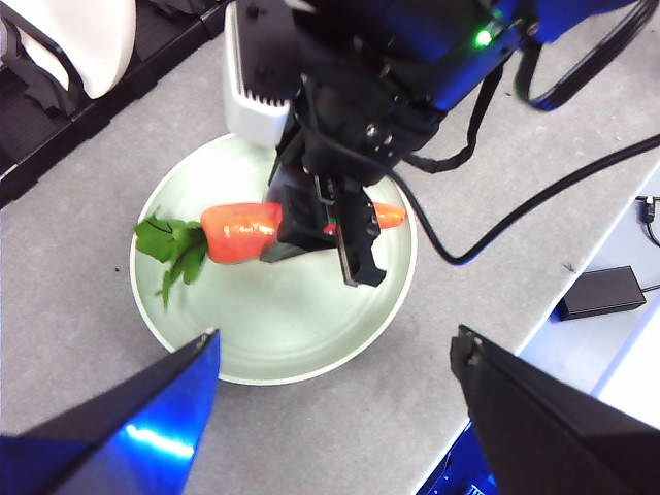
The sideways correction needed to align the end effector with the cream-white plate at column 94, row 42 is 8 inches to the left.
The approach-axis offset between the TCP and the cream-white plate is 12 inches.
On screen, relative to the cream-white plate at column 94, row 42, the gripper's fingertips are lower.
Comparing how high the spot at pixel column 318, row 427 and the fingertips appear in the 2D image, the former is lower.
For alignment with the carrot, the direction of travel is left.
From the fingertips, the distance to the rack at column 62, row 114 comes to 15 inches.
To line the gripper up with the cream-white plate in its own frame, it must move 4 inches up.
